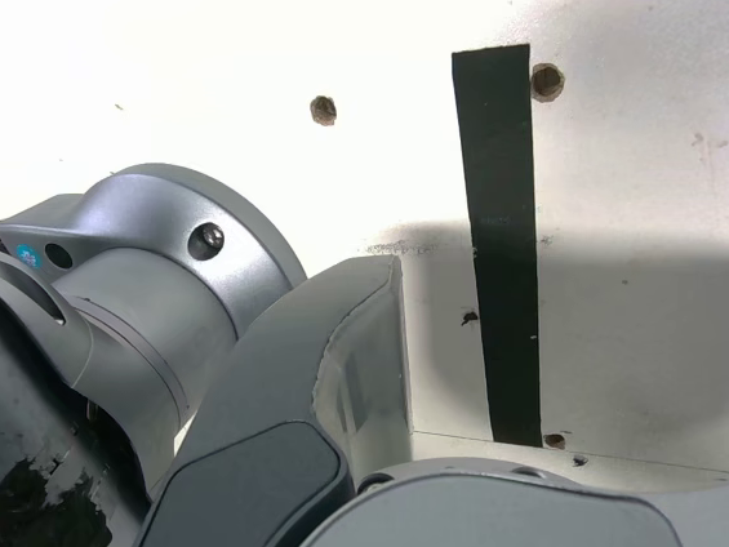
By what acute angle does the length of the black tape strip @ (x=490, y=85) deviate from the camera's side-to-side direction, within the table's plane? 77°
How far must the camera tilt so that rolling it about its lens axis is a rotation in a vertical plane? 51°
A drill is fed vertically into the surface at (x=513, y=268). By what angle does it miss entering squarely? 1°
